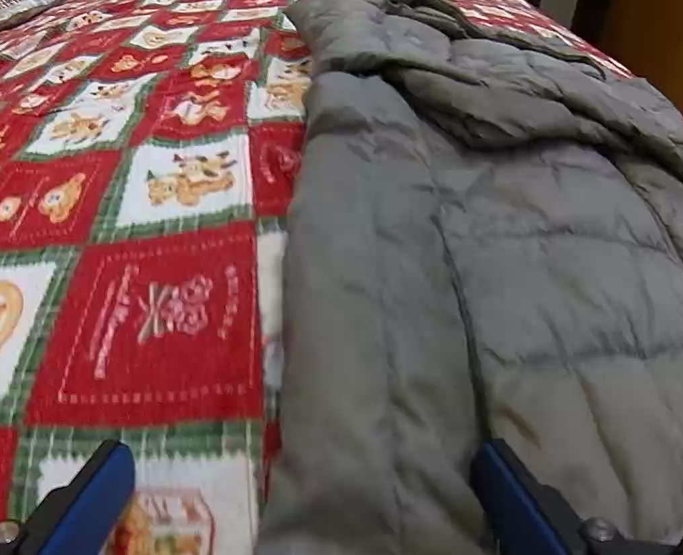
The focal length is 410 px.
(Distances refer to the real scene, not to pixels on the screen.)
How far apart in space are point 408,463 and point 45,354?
0.417ft

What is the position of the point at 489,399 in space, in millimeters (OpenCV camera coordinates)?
(45, 35, 114)

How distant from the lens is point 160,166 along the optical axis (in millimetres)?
204

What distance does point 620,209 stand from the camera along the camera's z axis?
19.2 centimetres

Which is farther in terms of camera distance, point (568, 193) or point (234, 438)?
point (568, 193)

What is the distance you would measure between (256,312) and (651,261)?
19.5 cm

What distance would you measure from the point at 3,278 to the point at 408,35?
326 mm

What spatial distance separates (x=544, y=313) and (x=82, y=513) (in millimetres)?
156

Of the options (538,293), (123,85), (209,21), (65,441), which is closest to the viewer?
(65,441)

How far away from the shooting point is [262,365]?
0.13m

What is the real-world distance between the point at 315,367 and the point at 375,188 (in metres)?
0.09

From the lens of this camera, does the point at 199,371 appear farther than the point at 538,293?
No

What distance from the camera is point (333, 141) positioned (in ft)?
0.61

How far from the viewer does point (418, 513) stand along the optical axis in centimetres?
8.7

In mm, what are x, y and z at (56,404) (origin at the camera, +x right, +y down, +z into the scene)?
(-92, 39, 105)

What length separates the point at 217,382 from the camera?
0.12m

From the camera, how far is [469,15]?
23.71 inches

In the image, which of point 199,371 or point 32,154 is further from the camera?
point 32,154

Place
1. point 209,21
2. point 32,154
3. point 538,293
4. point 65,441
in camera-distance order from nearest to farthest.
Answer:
point 65,441
point 538,293
point 32,154
point 209,21

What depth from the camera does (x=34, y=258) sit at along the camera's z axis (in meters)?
0.15

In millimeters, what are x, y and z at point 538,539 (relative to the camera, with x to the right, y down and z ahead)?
(43, 52, 65)

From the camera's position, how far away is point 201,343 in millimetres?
129

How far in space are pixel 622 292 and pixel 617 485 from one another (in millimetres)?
88
